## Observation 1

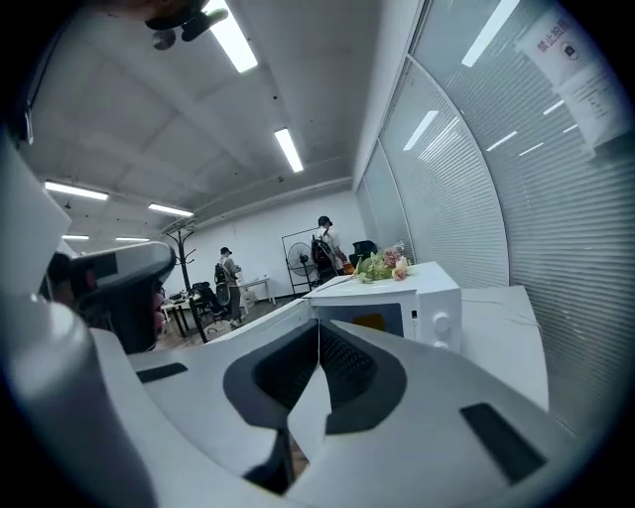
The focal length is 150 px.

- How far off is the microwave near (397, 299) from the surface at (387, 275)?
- 0.15 m.
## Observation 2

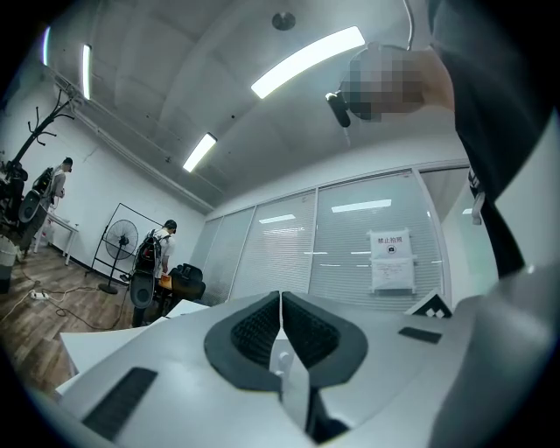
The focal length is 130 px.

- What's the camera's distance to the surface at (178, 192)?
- 3.40 m.
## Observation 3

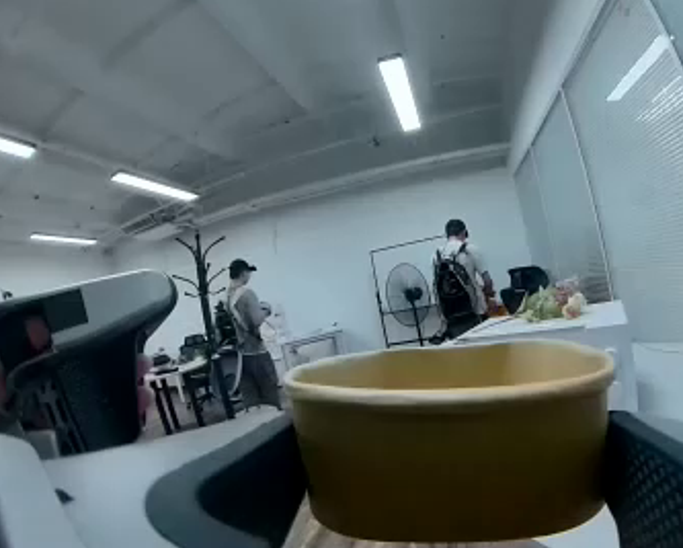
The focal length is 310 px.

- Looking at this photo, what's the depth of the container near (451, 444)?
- 0.07 m.
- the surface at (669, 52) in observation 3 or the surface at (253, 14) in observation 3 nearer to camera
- The surface at (669, 52) in observation 3.
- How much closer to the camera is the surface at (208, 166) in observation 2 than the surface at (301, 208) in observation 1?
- 0.98 m.
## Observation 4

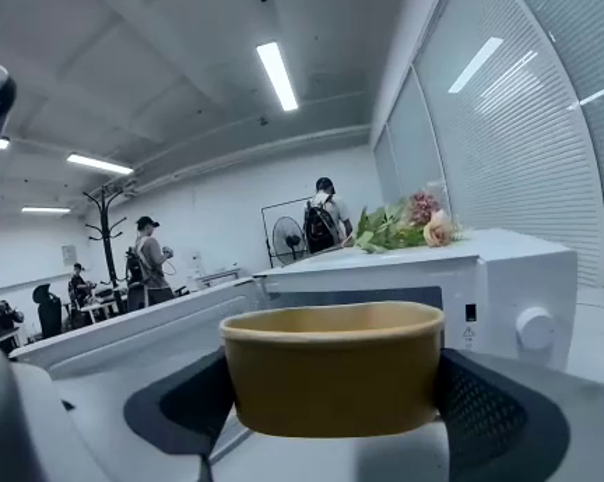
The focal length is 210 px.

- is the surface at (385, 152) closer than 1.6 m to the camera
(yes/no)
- No.
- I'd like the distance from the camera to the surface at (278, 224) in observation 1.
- 4.46 m.
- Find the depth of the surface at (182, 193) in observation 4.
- 4.76 m.
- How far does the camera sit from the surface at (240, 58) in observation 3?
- 3.21 m.
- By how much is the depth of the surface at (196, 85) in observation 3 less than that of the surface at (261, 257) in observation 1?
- 0.98 m.
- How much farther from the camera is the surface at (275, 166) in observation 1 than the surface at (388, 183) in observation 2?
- 2.74 m.
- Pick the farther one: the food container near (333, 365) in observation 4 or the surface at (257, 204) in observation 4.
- The surface at (257, 204) in observation 4.
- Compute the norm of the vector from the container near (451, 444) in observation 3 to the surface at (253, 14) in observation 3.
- 3.69 m.
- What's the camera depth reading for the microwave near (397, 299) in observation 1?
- 0.40 m.
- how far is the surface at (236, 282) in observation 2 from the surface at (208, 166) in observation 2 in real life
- 3.31 m.
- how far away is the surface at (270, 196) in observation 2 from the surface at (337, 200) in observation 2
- 1.18 m.
